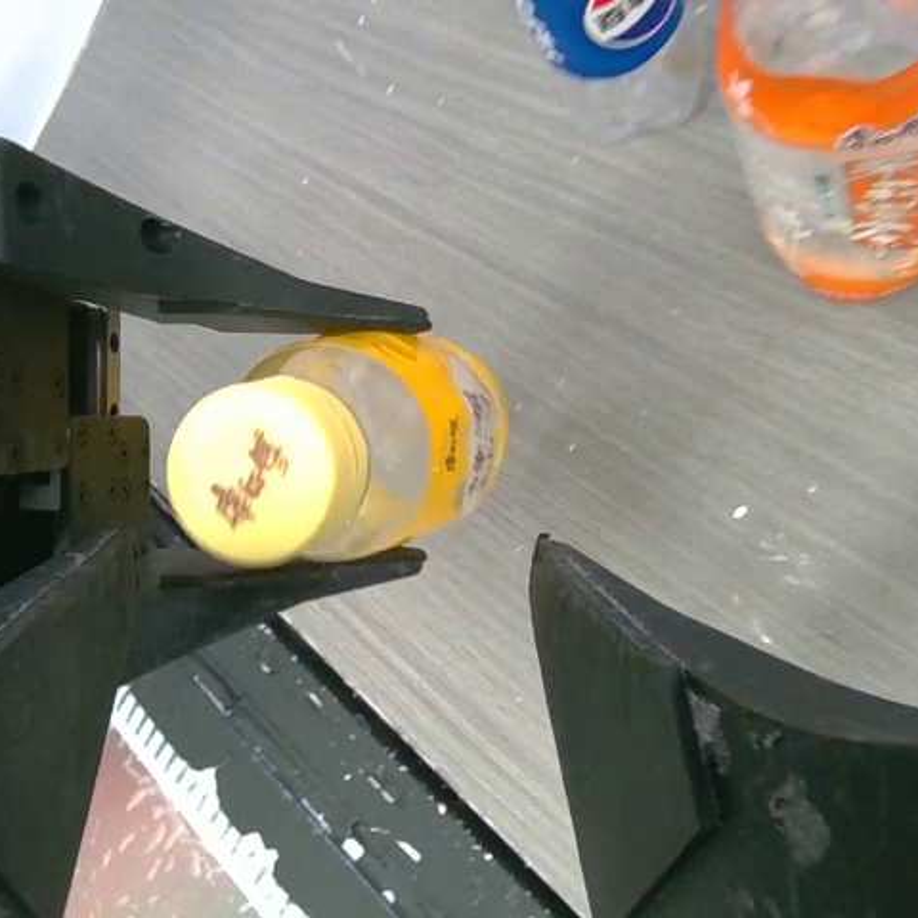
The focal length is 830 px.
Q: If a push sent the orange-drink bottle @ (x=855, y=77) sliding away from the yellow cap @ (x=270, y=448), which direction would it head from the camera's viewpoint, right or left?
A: right
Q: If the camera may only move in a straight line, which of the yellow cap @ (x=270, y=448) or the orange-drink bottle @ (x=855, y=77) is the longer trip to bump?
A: the orange-drink bottle
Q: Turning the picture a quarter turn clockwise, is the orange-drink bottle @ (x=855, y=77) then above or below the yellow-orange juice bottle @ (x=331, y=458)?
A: below
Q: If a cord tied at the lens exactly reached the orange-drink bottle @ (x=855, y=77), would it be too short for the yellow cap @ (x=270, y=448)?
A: no
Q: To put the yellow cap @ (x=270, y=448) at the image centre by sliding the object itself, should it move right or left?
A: right
